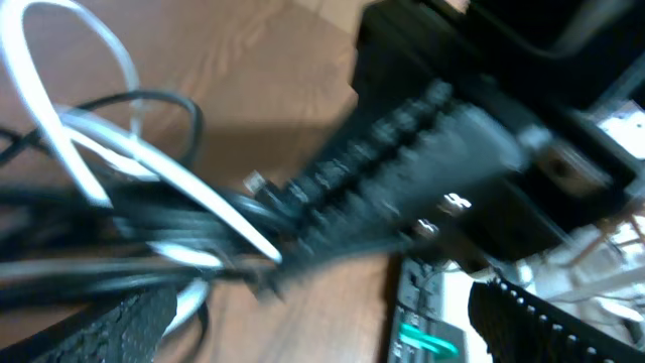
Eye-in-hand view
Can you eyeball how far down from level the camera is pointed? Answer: 48 deg
